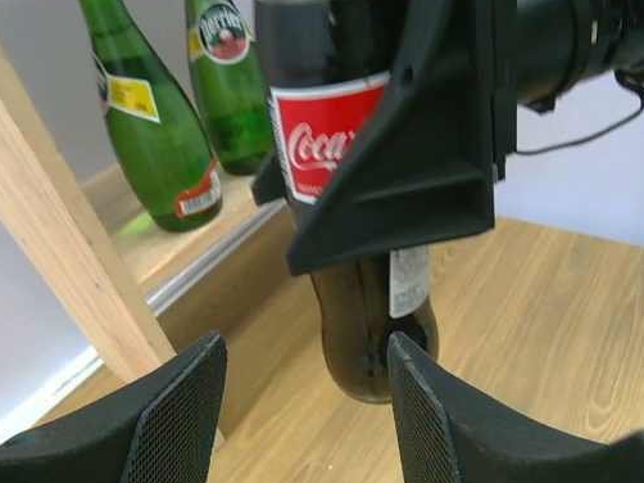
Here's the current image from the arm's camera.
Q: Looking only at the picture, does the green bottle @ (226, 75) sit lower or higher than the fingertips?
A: higher
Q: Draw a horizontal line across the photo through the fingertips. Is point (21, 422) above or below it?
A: below
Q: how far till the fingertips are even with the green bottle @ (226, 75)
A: 29.9 centimetres
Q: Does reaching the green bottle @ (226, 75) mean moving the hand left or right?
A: left
